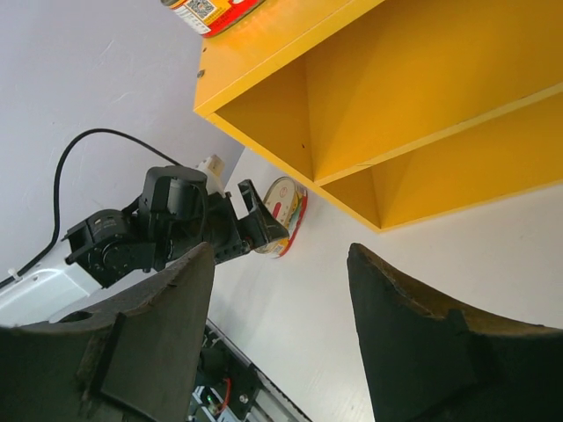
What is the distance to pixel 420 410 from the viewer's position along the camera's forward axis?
0.256 ft

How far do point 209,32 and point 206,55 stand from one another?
0.063 feet

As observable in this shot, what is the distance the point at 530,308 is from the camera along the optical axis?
1.231 feet

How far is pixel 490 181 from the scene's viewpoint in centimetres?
44.0

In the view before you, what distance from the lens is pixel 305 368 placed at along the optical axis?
0.522 meters

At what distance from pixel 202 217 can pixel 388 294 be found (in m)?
0.379

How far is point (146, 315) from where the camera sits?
0.250 feet

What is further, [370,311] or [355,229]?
[355,229]

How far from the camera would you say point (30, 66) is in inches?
22.76

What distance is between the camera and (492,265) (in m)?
0.412

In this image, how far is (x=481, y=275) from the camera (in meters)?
0.416

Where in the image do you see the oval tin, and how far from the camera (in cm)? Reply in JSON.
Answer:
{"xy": [286, 212], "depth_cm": 60.8}

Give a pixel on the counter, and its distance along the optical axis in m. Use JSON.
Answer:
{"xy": [396, 98], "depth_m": 0.354}

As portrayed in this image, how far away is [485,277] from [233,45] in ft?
1.252

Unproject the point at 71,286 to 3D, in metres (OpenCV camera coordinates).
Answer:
(-0.233, 0.083, 0.373)

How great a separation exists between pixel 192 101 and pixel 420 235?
57.1cm

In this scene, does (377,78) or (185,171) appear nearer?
(377,78)

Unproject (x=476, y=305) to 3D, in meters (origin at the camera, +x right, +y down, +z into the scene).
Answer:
(0.230, 0.114, 0.408)

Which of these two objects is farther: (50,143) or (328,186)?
(50,143)
